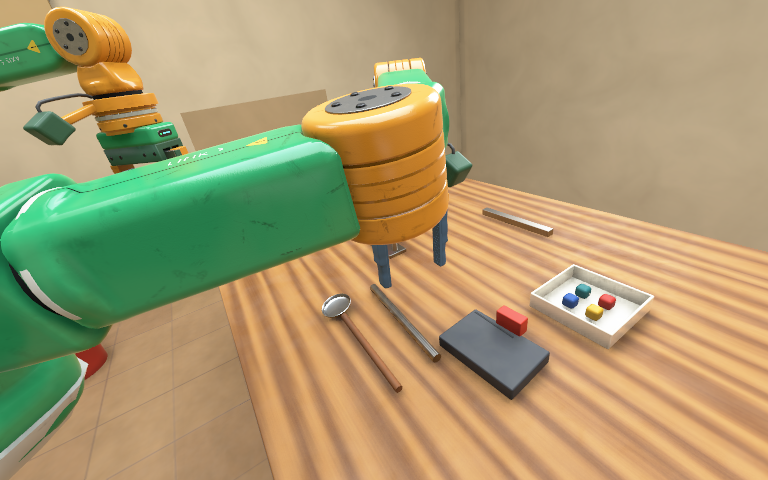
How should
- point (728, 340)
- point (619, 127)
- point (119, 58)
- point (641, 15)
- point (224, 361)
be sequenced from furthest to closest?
point (619, 127) > point (641, 15) > point (224, 361) > point (728, 340) > point (119, 58)

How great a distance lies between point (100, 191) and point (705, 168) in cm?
260.9

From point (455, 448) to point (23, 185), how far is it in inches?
16.80

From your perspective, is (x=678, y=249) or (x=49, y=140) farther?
(x=678, y=249)

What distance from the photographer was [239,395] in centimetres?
139.8

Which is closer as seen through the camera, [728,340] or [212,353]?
[728,340]

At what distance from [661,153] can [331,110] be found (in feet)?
8.363

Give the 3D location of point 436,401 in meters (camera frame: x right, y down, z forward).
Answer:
(0.070, 0.216, 0.419)

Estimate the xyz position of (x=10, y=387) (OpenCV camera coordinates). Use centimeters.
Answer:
(-25.3, 10.0, 21.2)

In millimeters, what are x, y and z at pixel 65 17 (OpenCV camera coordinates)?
(-311, -217, 306)

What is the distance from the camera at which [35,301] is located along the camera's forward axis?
0.127m

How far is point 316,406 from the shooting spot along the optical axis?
437 millimetres

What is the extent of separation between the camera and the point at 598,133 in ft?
7.206

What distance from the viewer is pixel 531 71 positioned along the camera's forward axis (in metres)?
2.431

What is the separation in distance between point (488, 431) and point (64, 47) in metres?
0.620

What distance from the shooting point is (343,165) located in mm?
144

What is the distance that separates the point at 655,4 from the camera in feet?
5.686

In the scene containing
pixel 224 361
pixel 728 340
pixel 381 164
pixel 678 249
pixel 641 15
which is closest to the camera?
pixel 381 164

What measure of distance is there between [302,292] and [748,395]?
2.255ft

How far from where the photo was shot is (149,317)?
2010mm

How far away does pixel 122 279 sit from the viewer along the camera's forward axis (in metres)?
0.135

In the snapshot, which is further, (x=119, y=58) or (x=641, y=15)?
(x=641, y=15)

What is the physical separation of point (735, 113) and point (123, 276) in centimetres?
254.1
